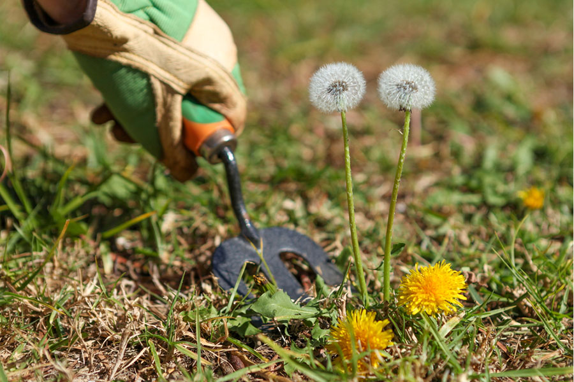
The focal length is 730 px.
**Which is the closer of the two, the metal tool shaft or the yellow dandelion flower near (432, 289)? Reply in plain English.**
The closer one is the yellow dandelion flower.

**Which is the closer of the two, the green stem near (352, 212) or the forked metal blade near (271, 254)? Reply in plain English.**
The closer one is the green stem.

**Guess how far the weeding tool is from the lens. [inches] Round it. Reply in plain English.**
Depth: 18 in.

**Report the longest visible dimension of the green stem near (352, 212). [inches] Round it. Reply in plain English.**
It comes to about 4 in.

